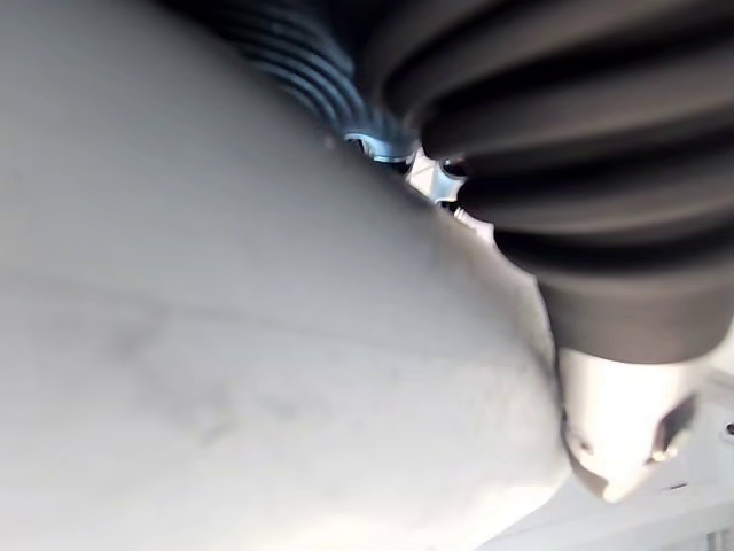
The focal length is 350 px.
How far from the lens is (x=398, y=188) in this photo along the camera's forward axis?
2.64 inches

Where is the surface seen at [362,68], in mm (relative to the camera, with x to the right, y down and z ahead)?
(-3, -46, 74)

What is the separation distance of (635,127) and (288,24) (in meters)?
0.07

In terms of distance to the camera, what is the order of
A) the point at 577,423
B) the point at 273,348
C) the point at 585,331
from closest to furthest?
the point at 273,348 < the point at 585,331 < the point at 577,423

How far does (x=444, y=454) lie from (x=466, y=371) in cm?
1.8

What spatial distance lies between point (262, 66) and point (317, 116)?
0.70 inches

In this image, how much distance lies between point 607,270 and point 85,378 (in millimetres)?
80

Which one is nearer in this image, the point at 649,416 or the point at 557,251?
the point at 557,251

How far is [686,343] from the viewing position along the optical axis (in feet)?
0.24

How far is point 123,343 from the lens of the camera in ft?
0.14

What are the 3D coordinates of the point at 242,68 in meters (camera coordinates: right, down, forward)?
(-0.027, -0.044, 0.070)

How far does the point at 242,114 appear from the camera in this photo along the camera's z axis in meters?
0.06

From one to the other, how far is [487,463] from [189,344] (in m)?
0.07

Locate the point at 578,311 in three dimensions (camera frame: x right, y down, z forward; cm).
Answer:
(4.2, 0.5, 7.3)

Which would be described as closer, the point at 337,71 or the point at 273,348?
the point at 273,348

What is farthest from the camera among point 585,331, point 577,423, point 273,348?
point 577,423

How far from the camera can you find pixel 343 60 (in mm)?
83

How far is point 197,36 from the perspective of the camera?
0.07 m

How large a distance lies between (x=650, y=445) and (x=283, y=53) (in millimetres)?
138

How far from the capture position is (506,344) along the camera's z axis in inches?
3.21

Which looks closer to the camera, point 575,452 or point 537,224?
point 537,224

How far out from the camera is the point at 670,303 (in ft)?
0.22

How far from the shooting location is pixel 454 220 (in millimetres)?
74
